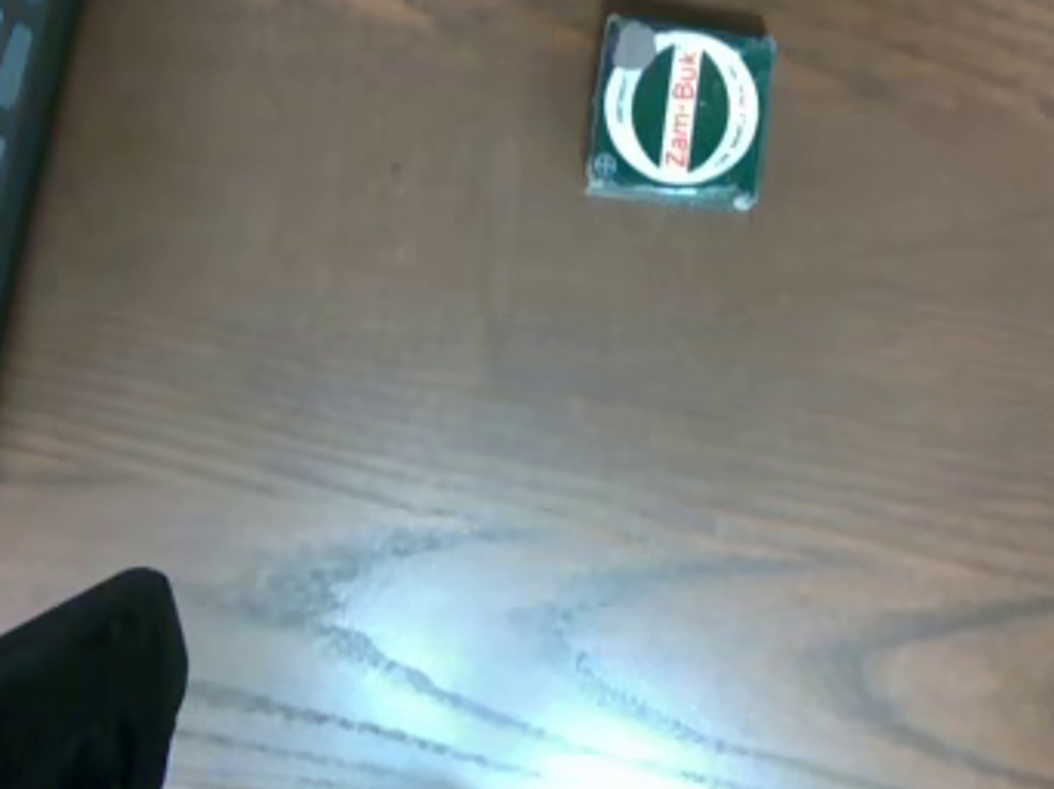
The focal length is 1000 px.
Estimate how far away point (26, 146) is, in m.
0.340
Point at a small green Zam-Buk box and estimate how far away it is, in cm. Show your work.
Pixel: (688, 75)
Edges: (672, 203), (690, 25)
Size in pixels = sqrt((690 - 672)**2 + (203 - 25)**2) = 179 px
Real size ~ 6.5 cm
Depth = focal length * real size / size in pixels = 1000 * 6.5 / 179 = 36.3 cm
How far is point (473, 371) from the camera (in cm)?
37.3
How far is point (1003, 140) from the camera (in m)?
0.398
